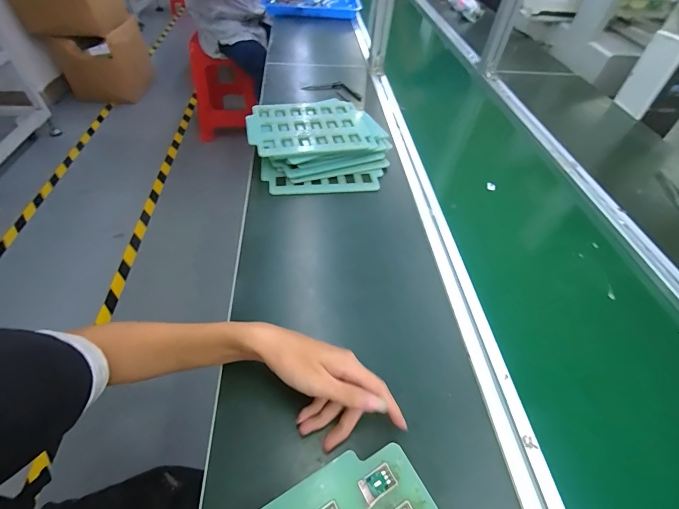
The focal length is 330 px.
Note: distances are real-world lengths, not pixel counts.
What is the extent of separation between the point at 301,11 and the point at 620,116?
44.60 inches

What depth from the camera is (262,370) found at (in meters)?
0.37

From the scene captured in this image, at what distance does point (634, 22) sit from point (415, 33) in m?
1.09

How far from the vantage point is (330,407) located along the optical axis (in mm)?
346

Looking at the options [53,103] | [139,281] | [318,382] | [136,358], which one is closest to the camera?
[318,382]

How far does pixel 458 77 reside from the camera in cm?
200.1

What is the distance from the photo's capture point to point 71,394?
0.910 ft

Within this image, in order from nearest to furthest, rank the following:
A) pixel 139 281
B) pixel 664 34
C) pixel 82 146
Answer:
pixel 664 34, pixel 139 281, pixel 82 146

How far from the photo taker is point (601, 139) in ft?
3.15

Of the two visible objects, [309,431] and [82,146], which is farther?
[82,146]

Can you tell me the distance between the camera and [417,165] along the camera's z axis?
674 millimetres

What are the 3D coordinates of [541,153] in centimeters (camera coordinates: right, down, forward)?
(71.1, -35.6, 115.0)

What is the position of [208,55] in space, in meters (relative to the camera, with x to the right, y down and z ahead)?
(-0.668, -1.015, 1.667)

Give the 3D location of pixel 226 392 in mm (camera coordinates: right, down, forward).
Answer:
(-124, 151, 359)

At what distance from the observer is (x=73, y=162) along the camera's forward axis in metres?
1.75

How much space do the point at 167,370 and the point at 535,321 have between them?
1.09 meters

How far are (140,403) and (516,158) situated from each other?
4.969ft

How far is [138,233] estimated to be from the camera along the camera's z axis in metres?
1.40

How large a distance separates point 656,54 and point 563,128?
1.227ft

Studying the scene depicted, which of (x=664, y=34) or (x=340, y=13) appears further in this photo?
(x=340, y=13)

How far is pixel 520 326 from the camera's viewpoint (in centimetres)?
109.2

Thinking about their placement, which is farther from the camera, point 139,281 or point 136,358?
point 139,281

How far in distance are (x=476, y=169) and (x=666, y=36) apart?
605mm
